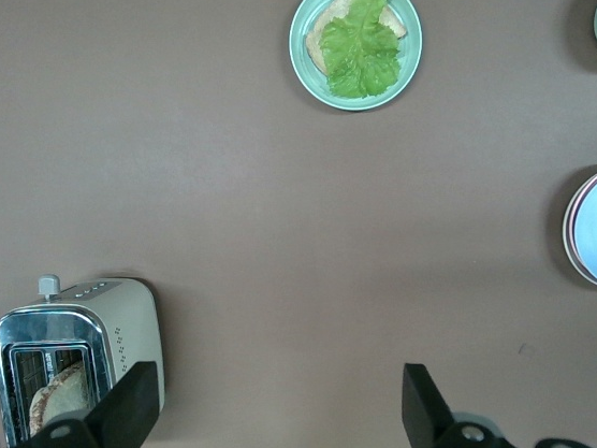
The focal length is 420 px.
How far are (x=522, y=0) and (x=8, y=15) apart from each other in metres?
0.80

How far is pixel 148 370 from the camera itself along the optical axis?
0.477 ft

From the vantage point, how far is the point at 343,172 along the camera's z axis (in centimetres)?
66.2

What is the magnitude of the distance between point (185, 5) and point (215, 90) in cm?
13.6

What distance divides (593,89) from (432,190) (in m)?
0.29

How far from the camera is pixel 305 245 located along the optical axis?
0.68 metres

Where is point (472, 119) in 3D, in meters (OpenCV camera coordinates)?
(0.273, -0.163, 0.645)

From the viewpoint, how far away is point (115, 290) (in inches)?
24.25

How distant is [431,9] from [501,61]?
0.14 meters

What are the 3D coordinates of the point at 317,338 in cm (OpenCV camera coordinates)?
(3.2, 19.2, 69.0)

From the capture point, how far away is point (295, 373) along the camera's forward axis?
0.70 meters

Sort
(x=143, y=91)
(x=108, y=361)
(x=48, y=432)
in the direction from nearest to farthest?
(x=48, y=432), (x=108, y=361), (x=143, y=91)

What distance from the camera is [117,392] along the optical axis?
12.7cm

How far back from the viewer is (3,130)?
2.229 feet

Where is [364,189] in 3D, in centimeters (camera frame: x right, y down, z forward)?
(10.5, -5.4, 66.3)

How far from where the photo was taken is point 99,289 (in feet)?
2.02

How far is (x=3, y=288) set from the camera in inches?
27.79

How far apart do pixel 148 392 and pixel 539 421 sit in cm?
76.4

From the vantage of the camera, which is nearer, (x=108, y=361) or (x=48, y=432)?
(x=48, y=432)

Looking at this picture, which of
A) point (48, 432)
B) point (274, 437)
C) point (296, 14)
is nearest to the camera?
point (48, 432)

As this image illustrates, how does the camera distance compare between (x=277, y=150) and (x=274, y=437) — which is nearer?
(x=277, y=150)

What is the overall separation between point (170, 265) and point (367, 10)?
498mm

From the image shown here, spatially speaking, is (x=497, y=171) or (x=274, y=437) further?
(x=274, y=437)
